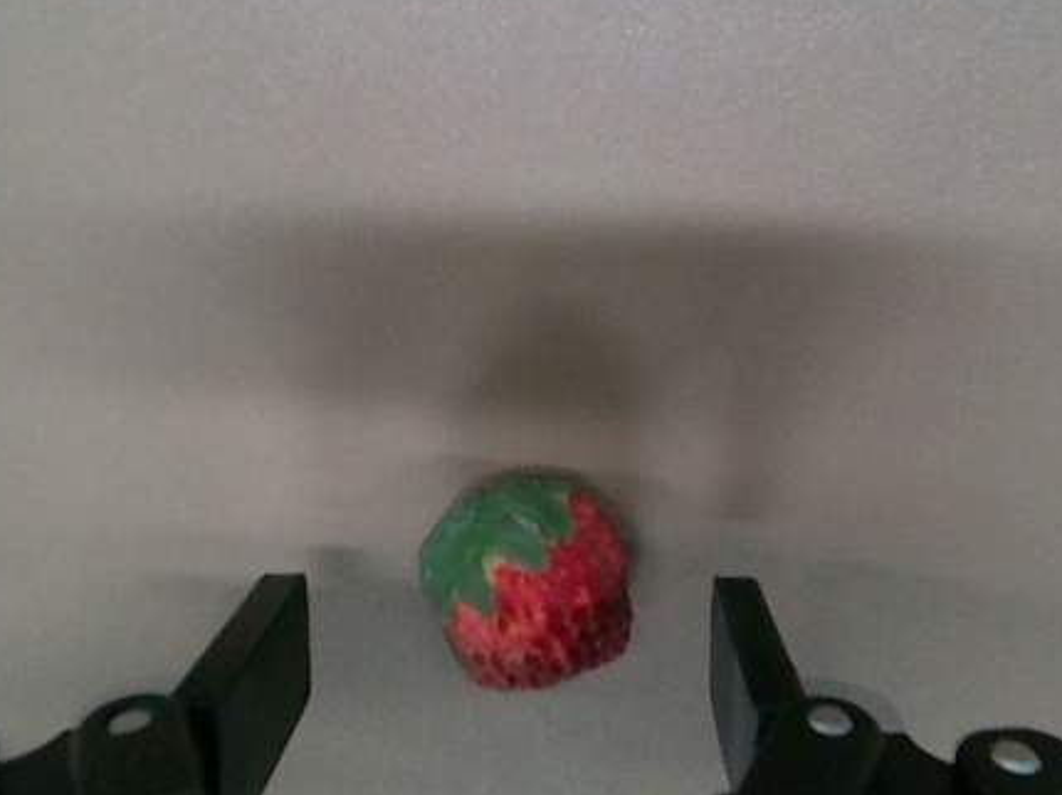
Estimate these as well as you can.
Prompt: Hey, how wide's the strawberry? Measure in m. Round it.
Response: 0.03 m.

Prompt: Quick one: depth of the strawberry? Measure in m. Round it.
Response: 0.14 m.

